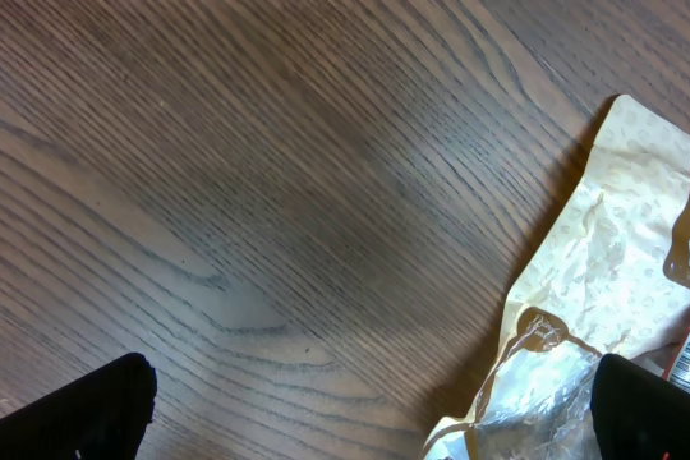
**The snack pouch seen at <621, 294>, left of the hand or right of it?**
I'm going with right.

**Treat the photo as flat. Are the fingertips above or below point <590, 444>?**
In the photo, the fingertips are above point <590, 444>.

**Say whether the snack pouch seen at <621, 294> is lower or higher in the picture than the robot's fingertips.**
The snack pouch seen at <621, 294> is higher in the picture.

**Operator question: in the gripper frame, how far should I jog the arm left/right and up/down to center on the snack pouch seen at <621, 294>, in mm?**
Go 109mm right and 29mm down.

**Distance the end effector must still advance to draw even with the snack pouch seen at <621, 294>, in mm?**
About 75mm, forward only.

